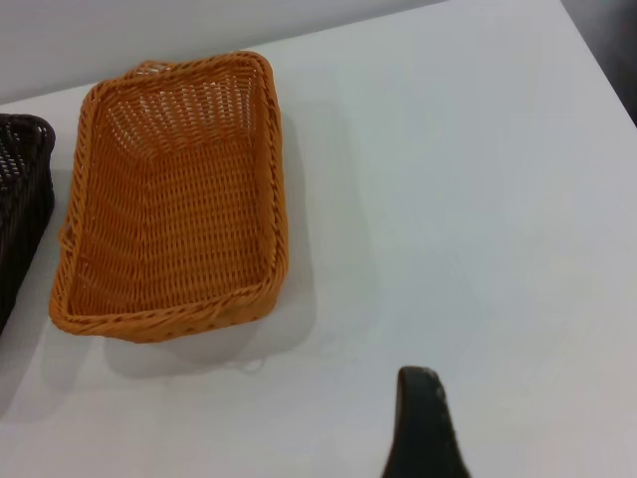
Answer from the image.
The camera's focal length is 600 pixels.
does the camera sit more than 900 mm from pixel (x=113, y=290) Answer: no
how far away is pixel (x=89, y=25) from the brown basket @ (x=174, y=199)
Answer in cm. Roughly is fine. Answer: 25 cm
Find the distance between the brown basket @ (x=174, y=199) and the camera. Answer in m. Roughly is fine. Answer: 0.59 m
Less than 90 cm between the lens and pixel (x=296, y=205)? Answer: yes
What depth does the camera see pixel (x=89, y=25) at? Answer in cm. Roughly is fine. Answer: 68 cm
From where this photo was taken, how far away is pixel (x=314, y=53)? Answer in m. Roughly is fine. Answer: 0.65 m
